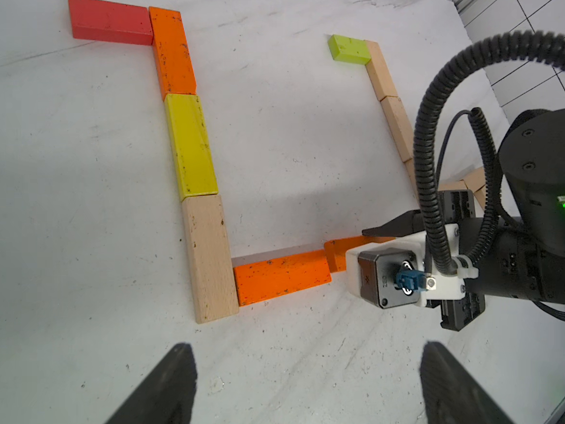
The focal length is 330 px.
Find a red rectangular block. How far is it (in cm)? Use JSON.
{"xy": [102, 21], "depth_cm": 26.9}
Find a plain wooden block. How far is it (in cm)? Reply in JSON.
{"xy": [202, 210], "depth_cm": 25.9}
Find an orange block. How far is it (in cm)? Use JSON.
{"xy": [170, 43], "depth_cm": 29.7}
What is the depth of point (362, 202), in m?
0.377
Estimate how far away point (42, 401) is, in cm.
18.5
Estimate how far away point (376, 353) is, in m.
0.314
